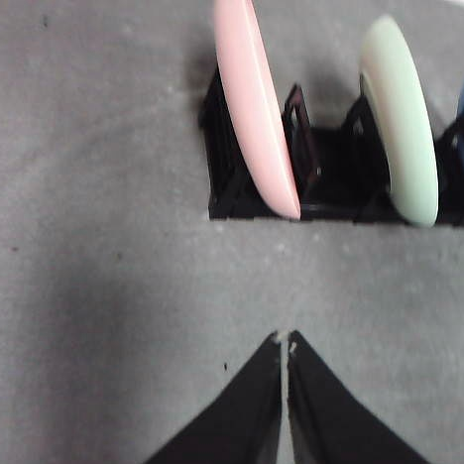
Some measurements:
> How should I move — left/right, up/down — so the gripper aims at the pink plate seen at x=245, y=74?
0.028 metres left and 0.068 metres up
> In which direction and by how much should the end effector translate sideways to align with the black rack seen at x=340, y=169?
0.060 metres right
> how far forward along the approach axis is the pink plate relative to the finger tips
0.215 metres
